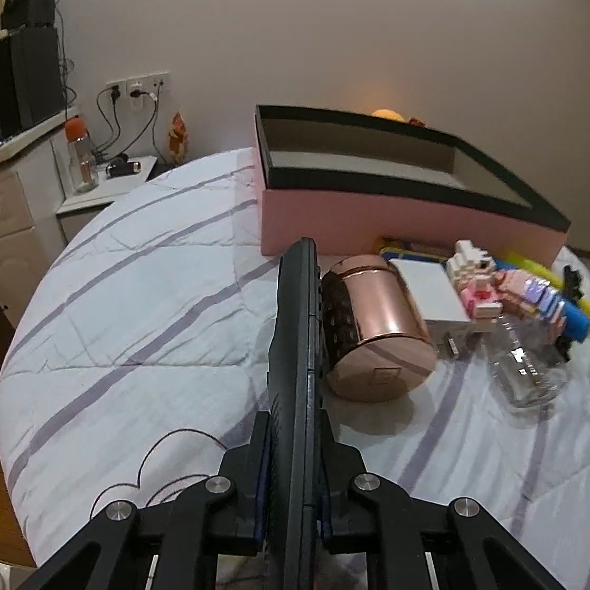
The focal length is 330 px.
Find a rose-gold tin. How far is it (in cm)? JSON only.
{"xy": [375, 333], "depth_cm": 11.5}
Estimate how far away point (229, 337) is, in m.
0.155
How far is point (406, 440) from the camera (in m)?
0.126
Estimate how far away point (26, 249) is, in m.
0.704
